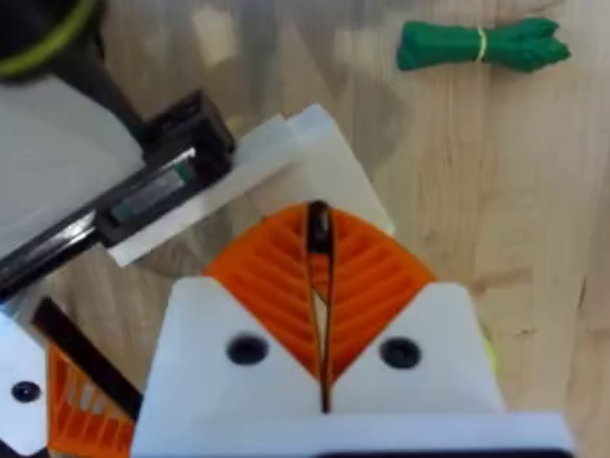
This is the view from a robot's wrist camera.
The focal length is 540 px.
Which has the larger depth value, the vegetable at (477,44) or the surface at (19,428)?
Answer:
The vegetable at (477,44)
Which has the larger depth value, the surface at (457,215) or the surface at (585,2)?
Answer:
The surface at (457,215)
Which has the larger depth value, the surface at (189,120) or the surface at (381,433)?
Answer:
The surface at (189,120)
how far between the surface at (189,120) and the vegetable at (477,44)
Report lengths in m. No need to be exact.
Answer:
0.22 metres
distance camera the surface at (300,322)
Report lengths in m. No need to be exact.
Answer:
0.16 metres
